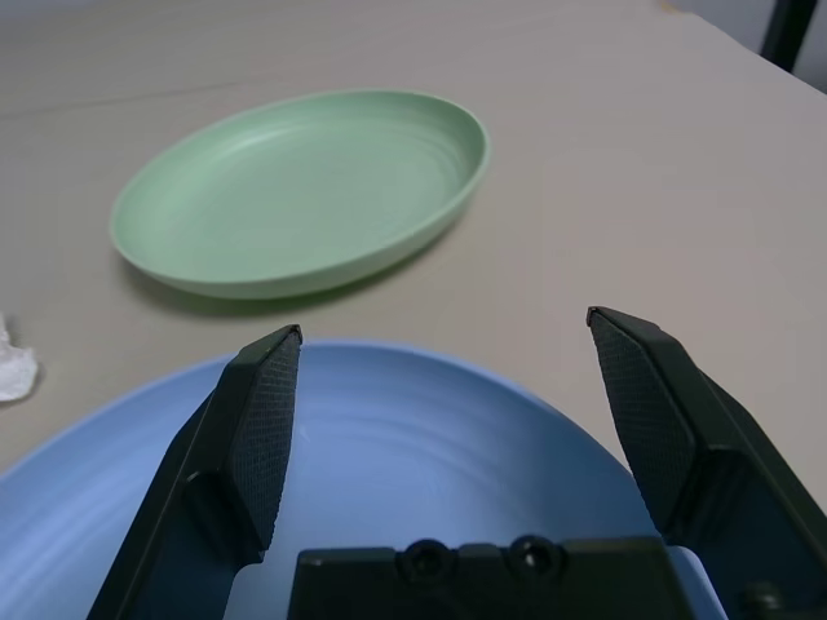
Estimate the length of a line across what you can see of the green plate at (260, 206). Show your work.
True size ≈ 17.2 cm
Edge pixels: (113, 243), (487, 149)
Apparent size = √((487 - 113)² + (243 - 149)²) = 386 px
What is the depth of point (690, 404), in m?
0.083
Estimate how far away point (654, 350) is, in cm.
9.6
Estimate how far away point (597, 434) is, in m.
0.140
